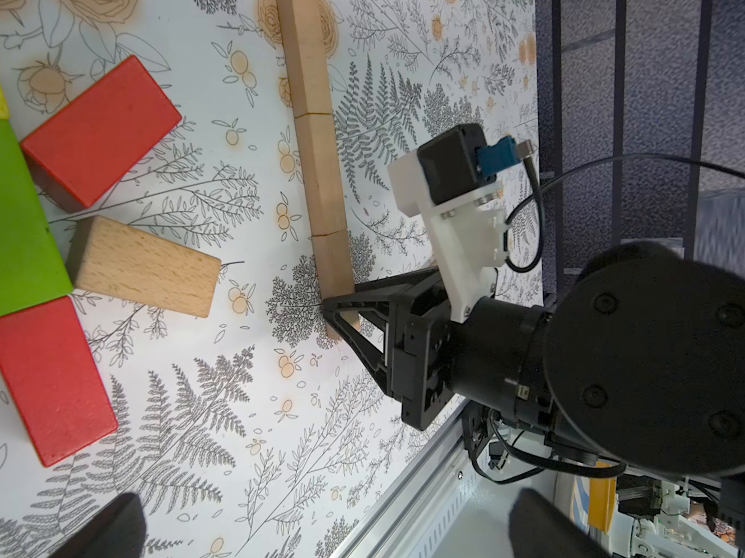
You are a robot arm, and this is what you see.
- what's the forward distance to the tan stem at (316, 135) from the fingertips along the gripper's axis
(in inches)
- 8.2 in
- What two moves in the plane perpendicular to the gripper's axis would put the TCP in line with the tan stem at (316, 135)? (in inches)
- 0.1 in left, 2.5 in up
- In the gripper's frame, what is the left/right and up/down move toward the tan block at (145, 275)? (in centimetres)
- 7.7 cm left, 2.0 cm up
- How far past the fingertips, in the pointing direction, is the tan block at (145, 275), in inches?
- 3.5 in
